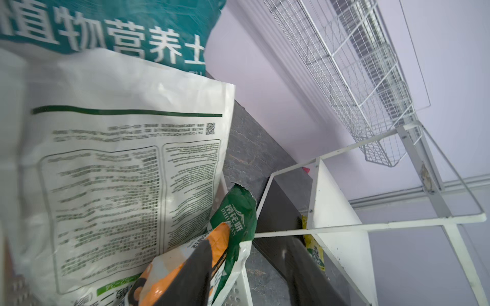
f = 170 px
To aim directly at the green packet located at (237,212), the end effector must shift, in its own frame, down.
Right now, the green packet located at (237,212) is 14.4 centimeters from the gripper tips.
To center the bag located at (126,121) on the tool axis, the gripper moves 9.3 centimeters to the left and 4.7 centimeters up.
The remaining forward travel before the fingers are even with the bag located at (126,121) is 6.5 centimeters.
